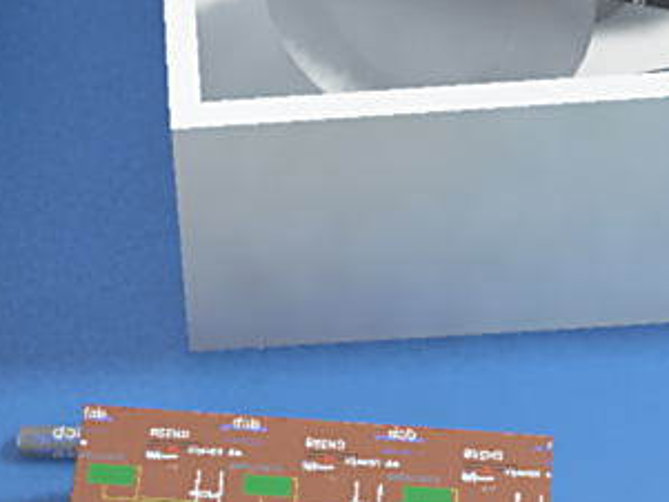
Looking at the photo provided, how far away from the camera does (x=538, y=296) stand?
3.166 feet

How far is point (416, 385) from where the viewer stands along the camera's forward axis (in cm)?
97.0

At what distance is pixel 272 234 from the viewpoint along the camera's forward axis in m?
0.906

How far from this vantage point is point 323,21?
984 millimetres

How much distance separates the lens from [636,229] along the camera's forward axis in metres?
0.927

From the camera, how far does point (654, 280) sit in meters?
0.962

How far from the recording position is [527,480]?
0.858 meters
